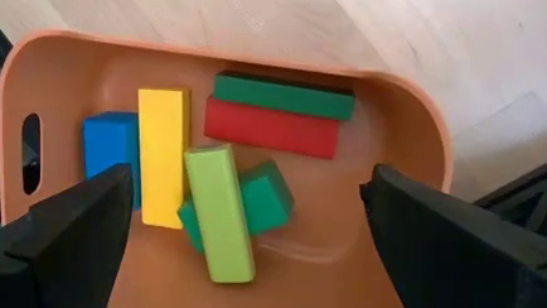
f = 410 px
If the robot clears objects from left to right in the image, which does it pick first, the lime-green block at (x=207, y=160) or the blue block at (x=109, y=128)?
the blue block
To guide a person at the camera from the lime-green block at (x=207, y=160) to the blue block at (x=109, y=128), do I say go left or right?
left
